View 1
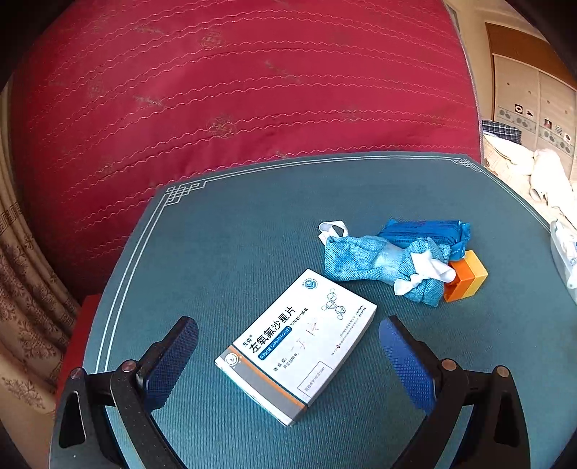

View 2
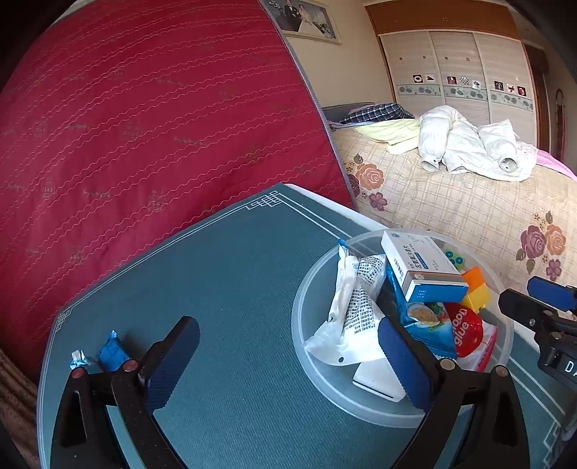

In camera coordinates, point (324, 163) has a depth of 73cm.
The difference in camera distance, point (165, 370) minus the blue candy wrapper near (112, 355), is -14cm.
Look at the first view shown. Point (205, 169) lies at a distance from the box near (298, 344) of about 47cm.
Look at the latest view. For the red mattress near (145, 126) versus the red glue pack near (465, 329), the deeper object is the red mattress.
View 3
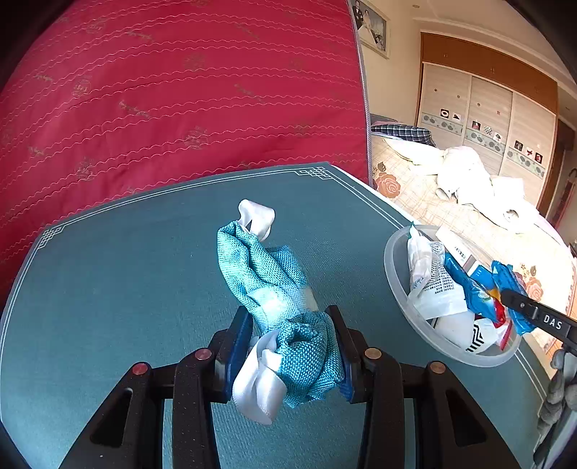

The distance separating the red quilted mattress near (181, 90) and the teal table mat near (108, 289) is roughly 50cm.
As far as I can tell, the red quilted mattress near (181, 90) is 40cm from the camera.
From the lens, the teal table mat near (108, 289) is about 21cm away.
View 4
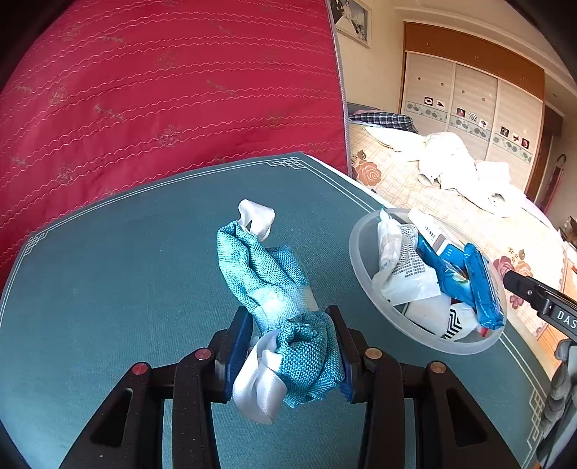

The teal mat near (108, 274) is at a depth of 21cm.
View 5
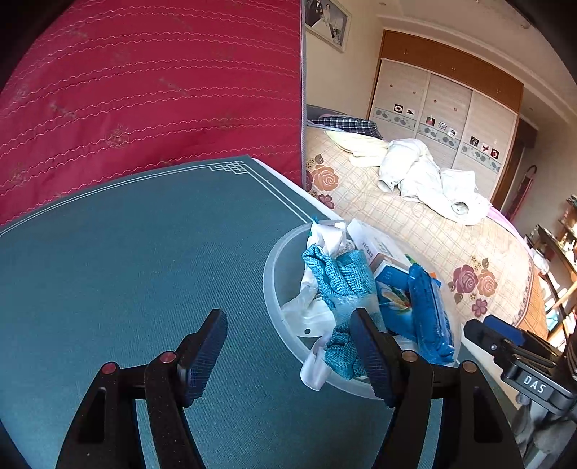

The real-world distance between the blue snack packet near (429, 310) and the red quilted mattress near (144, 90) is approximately 70cm.
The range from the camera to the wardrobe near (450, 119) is 213cm.
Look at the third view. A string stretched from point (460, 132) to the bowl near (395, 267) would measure 355cm.
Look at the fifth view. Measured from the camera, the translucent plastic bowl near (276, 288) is 19cm away.
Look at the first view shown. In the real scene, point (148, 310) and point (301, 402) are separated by 17cm, point to point.
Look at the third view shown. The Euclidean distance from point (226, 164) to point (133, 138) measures 27cm.
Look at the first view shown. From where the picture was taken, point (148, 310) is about 18cm away.
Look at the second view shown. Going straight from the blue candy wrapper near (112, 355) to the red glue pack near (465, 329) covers 41cm.
